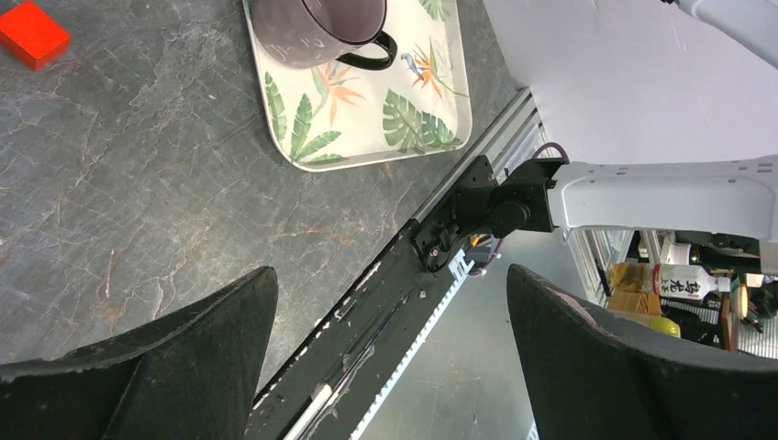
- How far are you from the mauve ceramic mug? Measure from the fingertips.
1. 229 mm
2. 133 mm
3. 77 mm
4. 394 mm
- 1. 229 mm
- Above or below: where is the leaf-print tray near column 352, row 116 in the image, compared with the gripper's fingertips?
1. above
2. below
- 1. above
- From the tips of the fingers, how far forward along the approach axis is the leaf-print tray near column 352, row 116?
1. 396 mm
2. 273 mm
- 2. 273 mm
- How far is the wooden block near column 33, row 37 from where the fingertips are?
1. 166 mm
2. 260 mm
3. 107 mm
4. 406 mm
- 2. 260 mm
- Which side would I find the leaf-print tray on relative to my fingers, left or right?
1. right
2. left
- 2. left
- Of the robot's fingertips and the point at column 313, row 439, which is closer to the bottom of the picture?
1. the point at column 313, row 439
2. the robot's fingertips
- 1. the point at column 313, row 439
